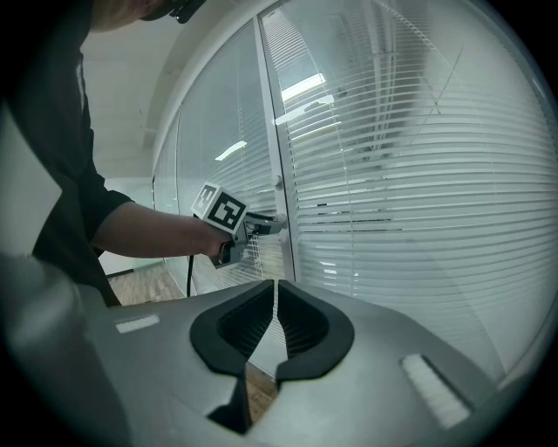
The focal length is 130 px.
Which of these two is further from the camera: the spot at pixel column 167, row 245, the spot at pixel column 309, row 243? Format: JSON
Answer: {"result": "spot at pixel column 309, row 243"}
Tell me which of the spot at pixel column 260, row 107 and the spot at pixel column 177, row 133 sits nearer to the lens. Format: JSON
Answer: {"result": "spot at pixel column 260, row 107"}
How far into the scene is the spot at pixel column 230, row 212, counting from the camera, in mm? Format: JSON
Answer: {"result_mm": 216}
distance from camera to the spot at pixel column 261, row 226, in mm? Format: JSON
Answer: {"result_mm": 279}
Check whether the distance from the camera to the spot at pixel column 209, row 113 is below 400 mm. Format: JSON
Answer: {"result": false}
